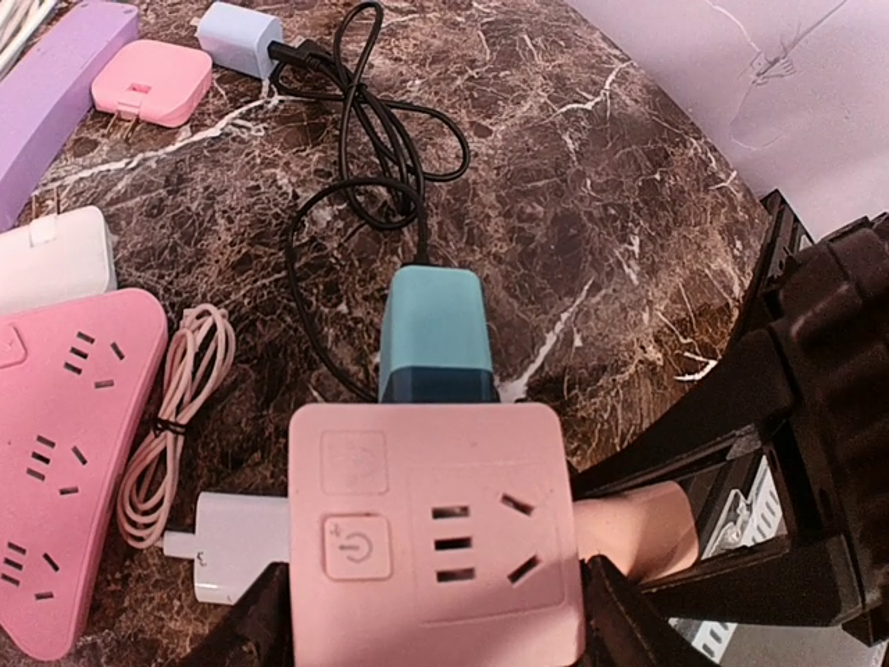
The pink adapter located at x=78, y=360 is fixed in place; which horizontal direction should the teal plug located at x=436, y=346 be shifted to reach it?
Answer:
left
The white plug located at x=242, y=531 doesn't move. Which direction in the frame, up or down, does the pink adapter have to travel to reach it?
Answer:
down
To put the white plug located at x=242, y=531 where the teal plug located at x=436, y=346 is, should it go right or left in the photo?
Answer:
right
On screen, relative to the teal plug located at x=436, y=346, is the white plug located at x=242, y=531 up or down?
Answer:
down
